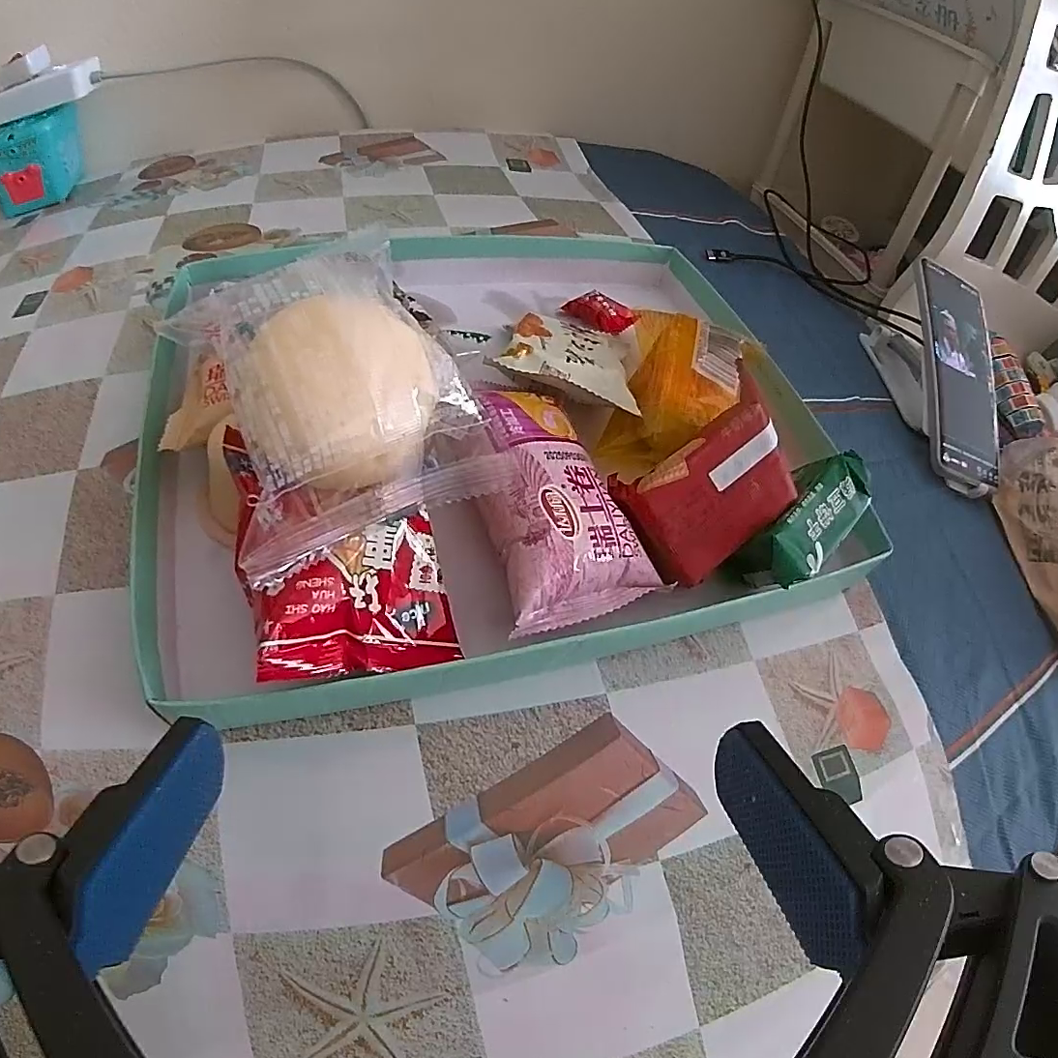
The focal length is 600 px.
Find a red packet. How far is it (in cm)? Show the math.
Location: (356, 611)
Opposite edges: (330, 546), (360, 672)
Apparent size = sqrt((360 - 330)**2 + (672 - 546)**2) = 130 px
Physical size ~ 3.6 cm
Distance from the camera = focal length * physical size / apparent size = 600 * 3.6 / 130 = 16.6 cm
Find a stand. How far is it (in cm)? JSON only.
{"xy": [900, 379], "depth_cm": 34.6}
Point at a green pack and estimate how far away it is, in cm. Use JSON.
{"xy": [821, 519], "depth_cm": 19.7}
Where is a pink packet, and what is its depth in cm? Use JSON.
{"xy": [565, 525], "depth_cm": 18.6}
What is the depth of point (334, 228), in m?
0.34
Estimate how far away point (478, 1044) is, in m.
0.13
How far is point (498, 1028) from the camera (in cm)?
13.2
